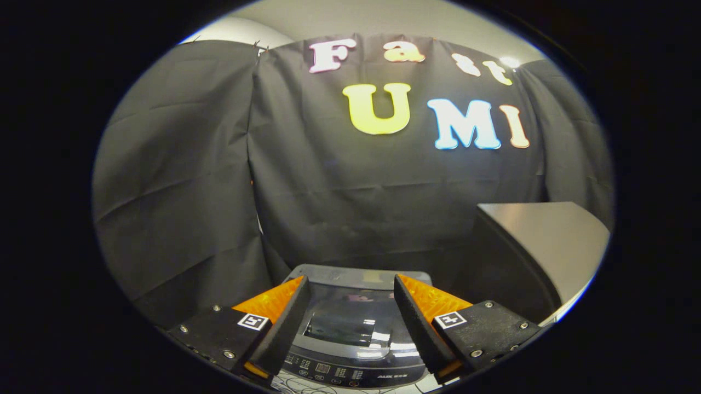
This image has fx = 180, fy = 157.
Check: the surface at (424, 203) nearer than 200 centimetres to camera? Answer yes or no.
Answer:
yes
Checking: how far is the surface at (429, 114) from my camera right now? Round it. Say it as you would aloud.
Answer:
seventy-one centimetres
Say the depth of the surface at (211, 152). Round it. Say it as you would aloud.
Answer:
fifty-two centimetres
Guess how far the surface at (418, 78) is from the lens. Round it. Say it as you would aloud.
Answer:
sixty-six centimetres
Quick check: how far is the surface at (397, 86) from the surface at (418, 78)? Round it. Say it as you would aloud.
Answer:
fourteen centimetres
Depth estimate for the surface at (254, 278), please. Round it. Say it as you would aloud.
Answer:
sixty-five centimetres
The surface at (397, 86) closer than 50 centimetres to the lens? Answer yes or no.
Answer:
no
